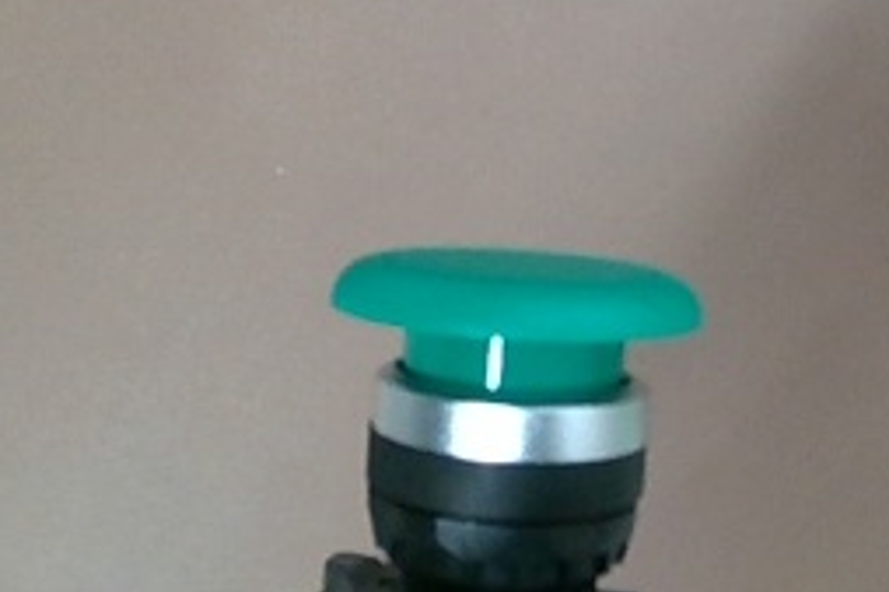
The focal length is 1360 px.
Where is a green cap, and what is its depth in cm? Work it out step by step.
Pixel: (526, 327)
Edge pixels: (400, 325), (698, 325)
Span in pixels = 698 − 400 = 298 px
True span ≈ 3.1 cm
Depth = focal length × true span / span in pixels = 1360 × 3.1 / 298 = 14.1 cm
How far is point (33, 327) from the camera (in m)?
0.572
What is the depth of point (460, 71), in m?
0.509
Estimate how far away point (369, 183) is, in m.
0.529
